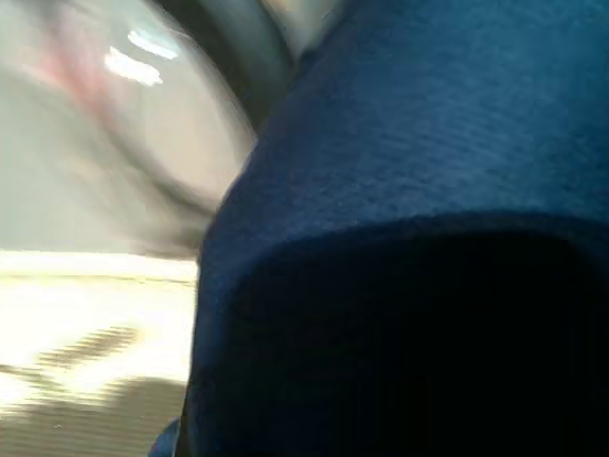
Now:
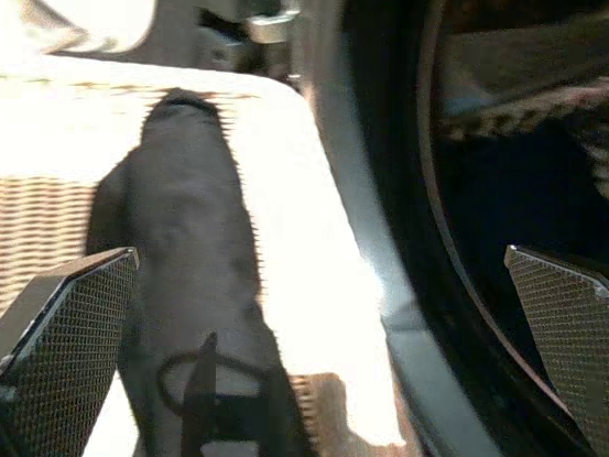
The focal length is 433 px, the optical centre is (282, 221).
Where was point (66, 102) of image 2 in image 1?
[184, 290]
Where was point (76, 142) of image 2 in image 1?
[187, 314]
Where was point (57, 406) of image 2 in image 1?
on the gripper
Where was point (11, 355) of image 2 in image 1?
on the gripper
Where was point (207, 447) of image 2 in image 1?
out of view
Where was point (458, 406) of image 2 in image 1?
out of view
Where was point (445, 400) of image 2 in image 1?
out of view
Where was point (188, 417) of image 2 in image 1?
out of view
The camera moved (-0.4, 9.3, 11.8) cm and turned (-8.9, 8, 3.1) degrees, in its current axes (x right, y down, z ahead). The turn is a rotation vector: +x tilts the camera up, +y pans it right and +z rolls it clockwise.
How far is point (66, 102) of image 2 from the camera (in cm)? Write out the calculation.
In image 1: (184, 290)
Lens distortion: small
Corrected for the turn = (184, 290) rotated by (8.9, -8, -3.1) degrees = (122, 231)
Shift in y = 231 - 102 = 129 px
Pixels from centre = 231 - 221 = 10 px
Depth = (focal length * move down - pixels from centre * move ahead) / shift = (433 * 9.3 - 10 * 11.8) / 129 = (4026.9 - 118) / 129 = 3908.9 / 129 = 30.3 cm
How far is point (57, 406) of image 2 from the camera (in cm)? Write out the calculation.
In image 1: it moves with the camera, so can't triangulate
Depth by eye ~ 7.2 cm
